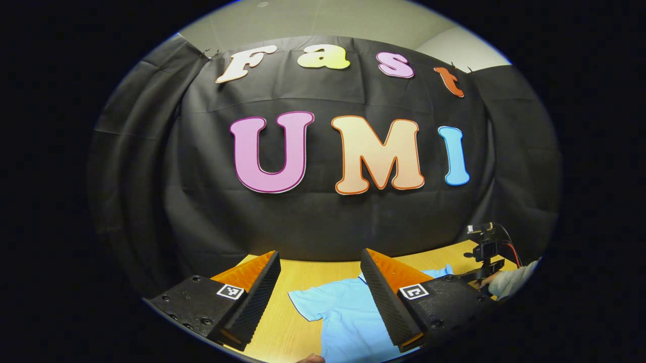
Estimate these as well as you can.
For this image, determine the depth of the spot at pixel [232, 188]. Give it in m. Return JSON. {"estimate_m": 0.515}
How far away does the spot at pixel [196, 212] sit from the point where this was shot in m? Return JSON. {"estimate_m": 0.517}
Taking 0.2 metres as the threshold, is the spot at pixel [442, 188] beyond it from the camera? Return JSON. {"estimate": true}
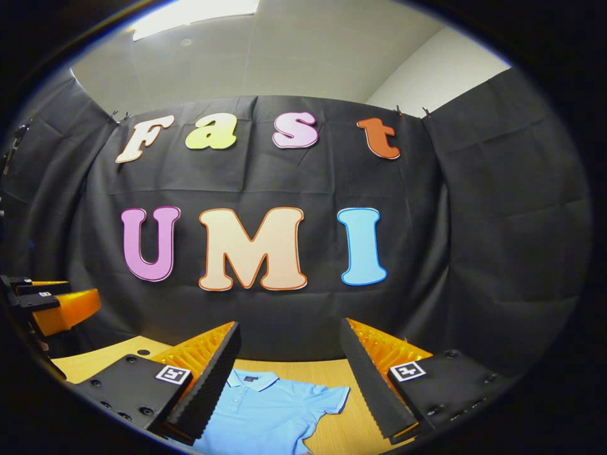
For this image, determine the depth of the spot at pixel [410, 110]. Give it in m. Return JSON. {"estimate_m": 1.468}
How far away does the spot at pixel [386, 148] sit from the point where this was shot in m? Return JSON. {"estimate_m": 0.858}
Taking 1 metre as the threshold, is the spot at pixel [192, 241] beyond it from the camera? Return JSON. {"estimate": false}
